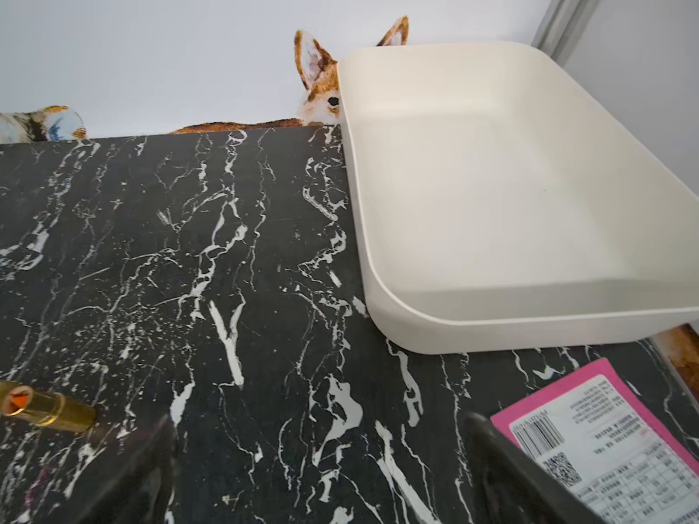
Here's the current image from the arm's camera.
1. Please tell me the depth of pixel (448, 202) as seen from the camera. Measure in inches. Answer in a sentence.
I'd say 13.4 in.
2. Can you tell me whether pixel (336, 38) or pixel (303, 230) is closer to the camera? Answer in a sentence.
That would be pixel (303, 230).
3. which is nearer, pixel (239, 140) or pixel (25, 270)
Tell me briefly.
Pixel (25, 270), by the look of it.
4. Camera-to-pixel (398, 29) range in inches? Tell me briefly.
Close to 14.9 in.
